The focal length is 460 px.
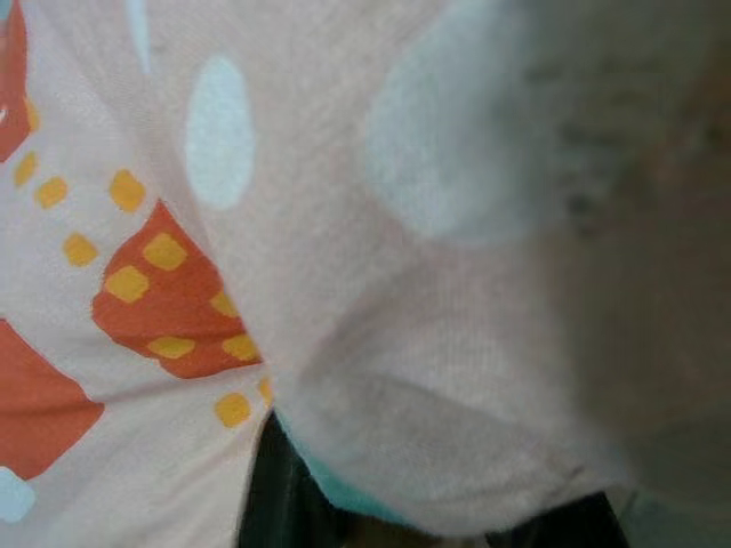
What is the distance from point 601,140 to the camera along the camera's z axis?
0.251 feet

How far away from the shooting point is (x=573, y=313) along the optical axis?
0.214 ft

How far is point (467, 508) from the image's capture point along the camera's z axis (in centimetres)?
6.2

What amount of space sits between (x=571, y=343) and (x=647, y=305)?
1.1 cm

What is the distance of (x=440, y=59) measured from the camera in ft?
0.265

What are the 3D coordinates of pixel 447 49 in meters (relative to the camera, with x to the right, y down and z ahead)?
(0.014, -0.038, 0.081)

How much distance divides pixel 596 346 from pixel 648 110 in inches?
1.73

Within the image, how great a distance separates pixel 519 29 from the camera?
0.253 feet

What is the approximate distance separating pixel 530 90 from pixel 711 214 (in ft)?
0.111

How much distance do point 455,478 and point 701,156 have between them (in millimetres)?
66

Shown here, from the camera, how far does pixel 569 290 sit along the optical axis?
6.7 cm

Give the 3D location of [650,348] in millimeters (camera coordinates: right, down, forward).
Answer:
(39, 11, 64)

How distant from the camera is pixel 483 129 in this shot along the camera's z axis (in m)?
0.077

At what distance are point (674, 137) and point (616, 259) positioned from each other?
0.031m

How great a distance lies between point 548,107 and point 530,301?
0.032 metres

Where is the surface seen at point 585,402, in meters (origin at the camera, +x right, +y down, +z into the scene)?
(0.032, 0.020, 0.069)

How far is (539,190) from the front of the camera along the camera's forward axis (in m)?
0.071

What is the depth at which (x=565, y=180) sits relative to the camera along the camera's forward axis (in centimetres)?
7.2
